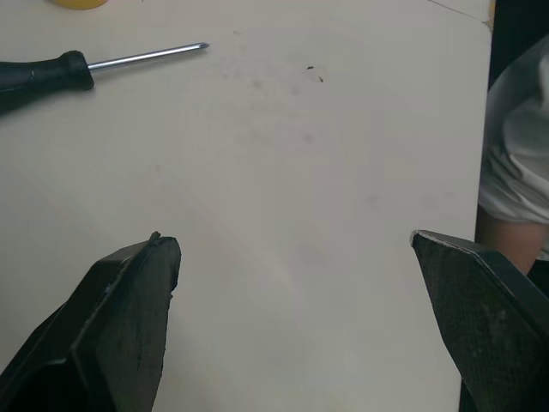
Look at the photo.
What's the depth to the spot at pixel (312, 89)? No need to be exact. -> 0.21 meters
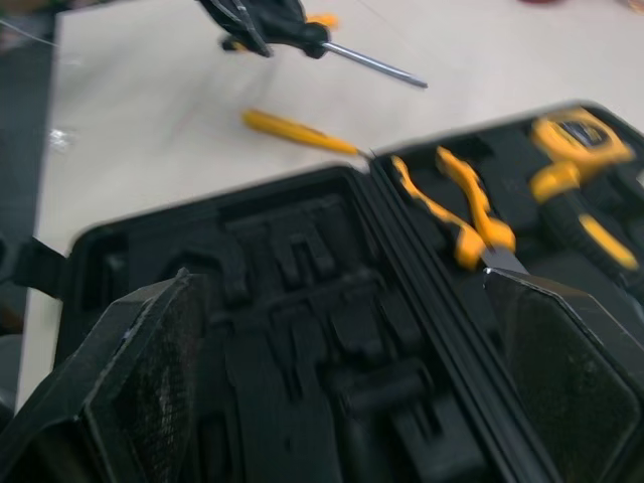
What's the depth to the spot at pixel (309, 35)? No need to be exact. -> 0.27 meters
